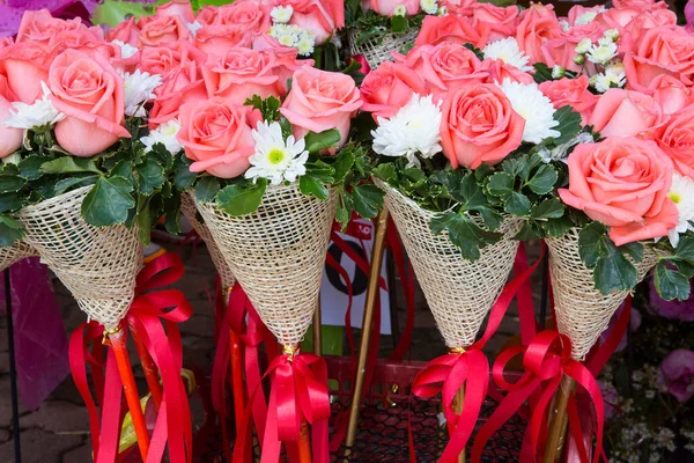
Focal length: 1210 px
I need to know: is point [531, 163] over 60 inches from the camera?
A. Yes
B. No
B. No
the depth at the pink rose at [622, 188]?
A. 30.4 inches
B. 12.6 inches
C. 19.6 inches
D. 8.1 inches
A. 30.4 inches
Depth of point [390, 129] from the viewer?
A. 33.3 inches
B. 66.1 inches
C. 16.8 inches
A. 33.3 inches
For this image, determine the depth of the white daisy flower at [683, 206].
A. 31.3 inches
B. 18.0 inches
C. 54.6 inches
A. 31.3 inches
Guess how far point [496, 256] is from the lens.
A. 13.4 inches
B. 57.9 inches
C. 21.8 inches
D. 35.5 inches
D. 35.5 inches
